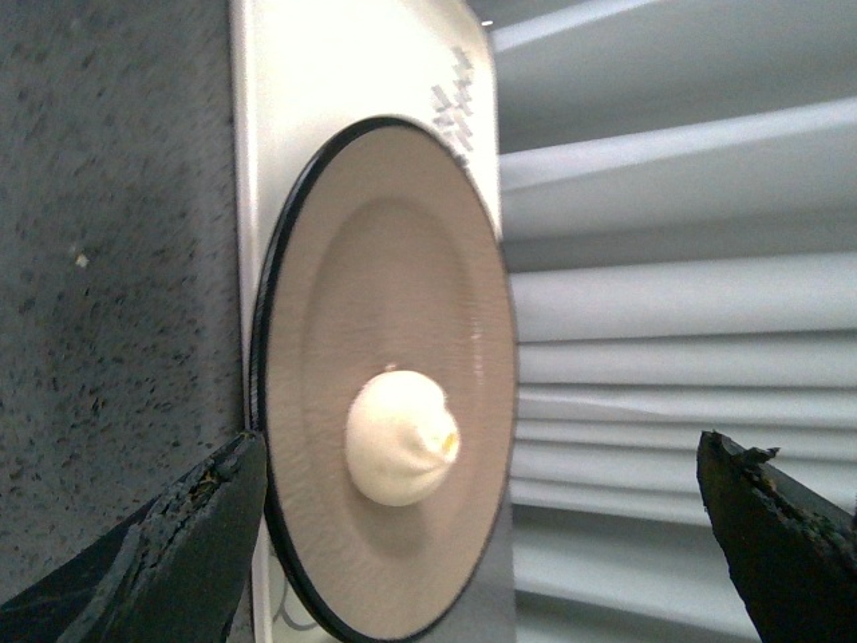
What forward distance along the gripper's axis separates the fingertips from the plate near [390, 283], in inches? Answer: 6.3 inches
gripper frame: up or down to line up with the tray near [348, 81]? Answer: up
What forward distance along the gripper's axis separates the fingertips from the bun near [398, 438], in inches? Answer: 3.4 inches
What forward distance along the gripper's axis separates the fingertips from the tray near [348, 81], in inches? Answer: 9.3 inches
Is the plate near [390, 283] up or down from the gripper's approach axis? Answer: down
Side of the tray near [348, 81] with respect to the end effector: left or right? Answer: left
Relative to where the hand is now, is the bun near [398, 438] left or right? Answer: left
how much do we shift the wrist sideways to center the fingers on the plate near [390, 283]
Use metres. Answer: left: 0.027 metres
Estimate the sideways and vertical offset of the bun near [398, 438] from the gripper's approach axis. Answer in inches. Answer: left: 0.8 inches, down: 3.0 inches
